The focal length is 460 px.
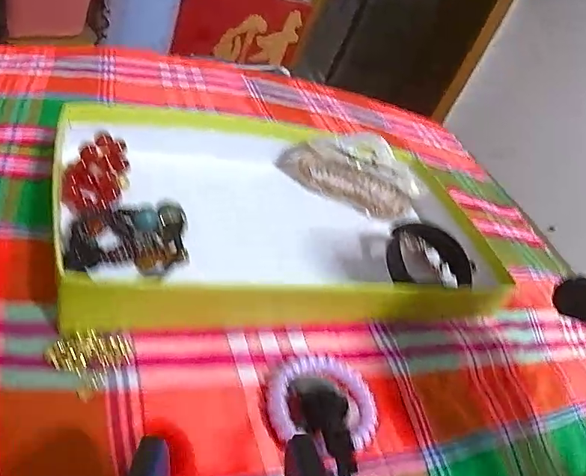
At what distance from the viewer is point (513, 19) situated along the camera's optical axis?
1742 mm

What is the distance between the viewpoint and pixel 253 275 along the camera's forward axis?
0.237m

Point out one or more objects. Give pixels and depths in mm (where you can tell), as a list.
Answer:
- black bangle [431,254]
- purple spiral hair tie [319,397]
- yellow-green box [281,301]: 201 mm

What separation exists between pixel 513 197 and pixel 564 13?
2.879 ft

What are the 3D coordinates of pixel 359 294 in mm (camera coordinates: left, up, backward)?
(-32, -26, -219)

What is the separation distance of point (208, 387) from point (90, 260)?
7.7cm

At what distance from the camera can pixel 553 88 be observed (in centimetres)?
165.3

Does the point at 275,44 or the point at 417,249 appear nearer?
the point at 417,249

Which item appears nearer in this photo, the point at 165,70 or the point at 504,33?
the point at 165,70

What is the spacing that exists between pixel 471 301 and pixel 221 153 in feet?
0.626

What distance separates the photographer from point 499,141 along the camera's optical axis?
1.915 metres

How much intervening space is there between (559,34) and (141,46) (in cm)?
164.3

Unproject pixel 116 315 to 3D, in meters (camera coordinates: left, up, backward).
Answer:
(0.070, -0.030, -0.171)

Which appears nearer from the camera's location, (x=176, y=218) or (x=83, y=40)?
(x=176, y=218)

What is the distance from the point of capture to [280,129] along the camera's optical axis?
32.1 centimetres

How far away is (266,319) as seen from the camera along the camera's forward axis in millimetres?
211

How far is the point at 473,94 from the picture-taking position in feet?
6.542

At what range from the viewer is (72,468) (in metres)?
0.130
